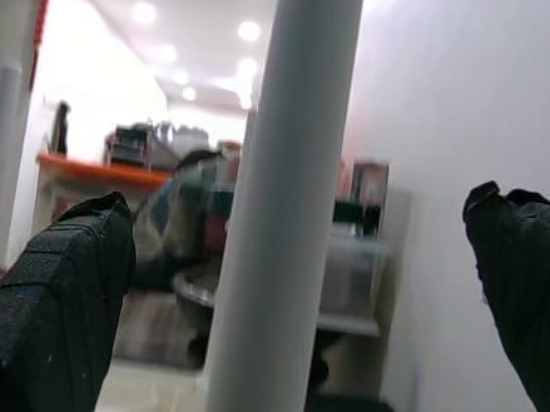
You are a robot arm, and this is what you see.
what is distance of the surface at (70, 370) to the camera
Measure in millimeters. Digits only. 74
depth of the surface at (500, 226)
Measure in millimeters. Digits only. 93
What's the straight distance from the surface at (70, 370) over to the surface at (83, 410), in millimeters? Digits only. 8
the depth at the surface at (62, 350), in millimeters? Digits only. 72
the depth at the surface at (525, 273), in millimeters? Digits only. 86
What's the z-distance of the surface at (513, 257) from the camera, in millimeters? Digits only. 90
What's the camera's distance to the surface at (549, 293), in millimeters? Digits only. 81
